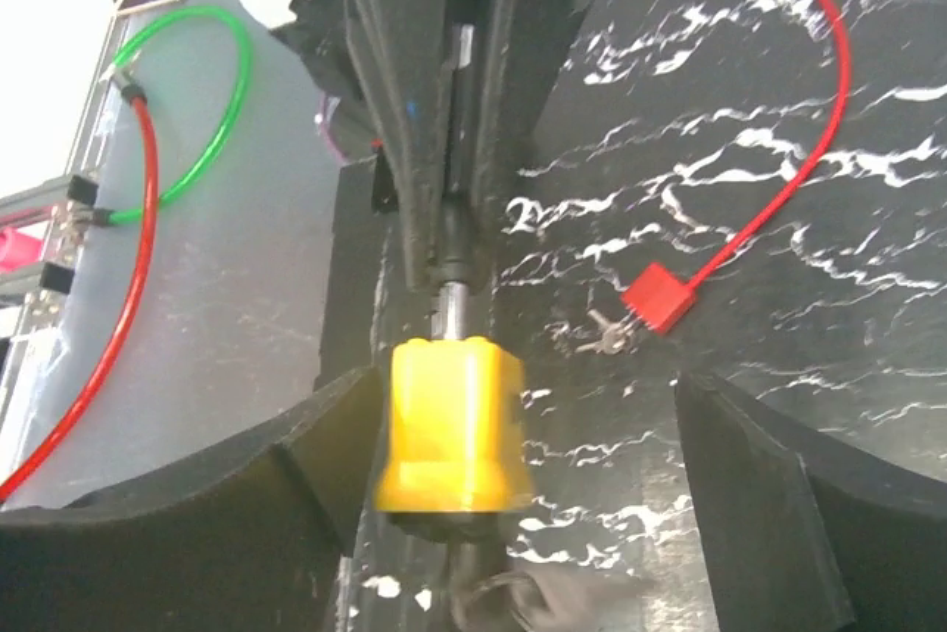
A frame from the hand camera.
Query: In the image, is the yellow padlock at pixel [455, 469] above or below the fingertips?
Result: Below.
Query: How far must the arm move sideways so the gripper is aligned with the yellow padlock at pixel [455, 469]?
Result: Left 0.5 in.
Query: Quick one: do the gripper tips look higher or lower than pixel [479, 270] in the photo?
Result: Lower.
